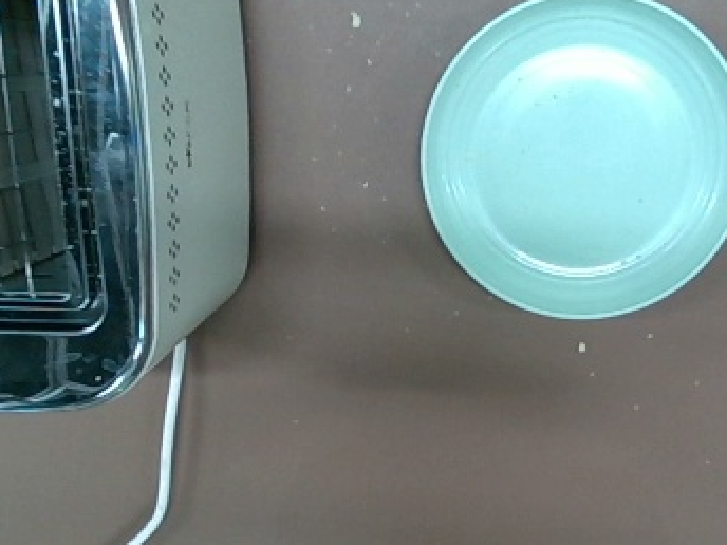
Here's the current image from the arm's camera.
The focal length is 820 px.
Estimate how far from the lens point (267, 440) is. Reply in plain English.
I'd say 584 mm.
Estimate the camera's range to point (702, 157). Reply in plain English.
Roughly 482 mm.
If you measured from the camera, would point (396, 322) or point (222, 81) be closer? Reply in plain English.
Point (222, 81), by the look of it.
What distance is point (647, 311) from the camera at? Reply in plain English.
523 mm.
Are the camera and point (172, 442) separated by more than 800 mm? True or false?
False.
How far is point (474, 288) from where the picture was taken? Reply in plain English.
About 536 mm from the camera.
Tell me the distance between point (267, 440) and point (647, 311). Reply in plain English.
Estimated: 276 mm.
